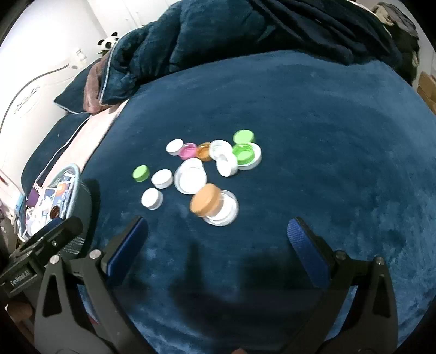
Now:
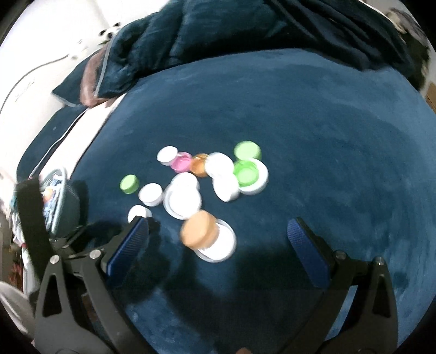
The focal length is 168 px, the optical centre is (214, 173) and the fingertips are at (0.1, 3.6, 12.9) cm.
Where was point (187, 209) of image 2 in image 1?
[195, 186]
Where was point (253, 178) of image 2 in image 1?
[249, 157]
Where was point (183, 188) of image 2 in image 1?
[190, 170]
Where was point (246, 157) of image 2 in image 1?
[243, 141]
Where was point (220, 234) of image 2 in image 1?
[224, 201]
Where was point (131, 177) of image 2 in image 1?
[142, 167]
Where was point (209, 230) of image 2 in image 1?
[215, 197]
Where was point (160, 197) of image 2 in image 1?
[170, 179]
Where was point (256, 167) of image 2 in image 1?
[251, 149]
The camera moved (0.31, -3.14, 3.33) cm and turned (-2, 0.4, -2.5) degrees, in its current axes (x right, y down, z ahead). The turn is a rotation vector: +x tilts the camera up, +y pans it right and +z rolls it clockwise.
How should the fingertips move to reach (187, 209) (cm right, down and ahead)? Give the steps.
In image 1: (195, 186)
Lens distortion: small
With the camera's turn undone = (195, 186) rotated by (2, -0.4, 2.5) degrees = (193, 179)
Parallax in y = 179 - 209 = -30 px
Pixels from centre = 179 - 173 = 6 px
Depth = (focal length * move down - pixels from centre * move ahead) / parallax = (168 * (-3.14) - 6 * 3.33) / (-30) = (-527.52 - 19.98) / (-30) = -547.5 / (-30) = 18.2 cm
Right of the camera = (x - centre x) * depth / focal length = (187 - 214) * 18.2 / 168 = -2.9 cm
Down from the camera = (y - centre y) * depth / focal length = (209 - 173) * 18.2 / 168 = 3.9 cm
Offset = (right, down, depth) - fingertips = (-2.9, 3.9, 18.2) - (0.1, 3.6, 12.9) = (-3.0, 0.3, 5.3) cm
If I closed now, would that point be between the fingertips? no
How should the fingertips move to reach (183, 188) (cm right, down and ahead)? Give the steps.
In image 1: (190, 170)
Lens distortion: small
With the camera's turn undone = (190, 170) rotated by (2, -0.4, 2.5) degrees = (189, 163)
Parallax in y = 163 - 188 = -25 px
Pixels from centre = 163 - 173 = -10 px
Depth = (focal length * move down - pixels from centre * move ahead) / parallax = (168 * (-3.14) - (-10) * 3.33) / (-25) = (-527.52 - (-33.3)) / (-25) = -494.22 / (-25) = 19.8 cm
Right of the camera = (x - centre x) * depth / focal length = (183 - 214) * 19.8 / 168 = -3.7 cm
Down from the camera = (y - centre y) * depth / focal length = (188 - 173) * 19.8 / 168 = 1.8 cm
Offset = (right, down, depth) - fingertips = (-3.7, 1.8, 19.8) - (0.1, 3.6, 12.9) = (-3.8, -1.8, 6.9) cm
If I closed now, would that point be between the fingertips? no
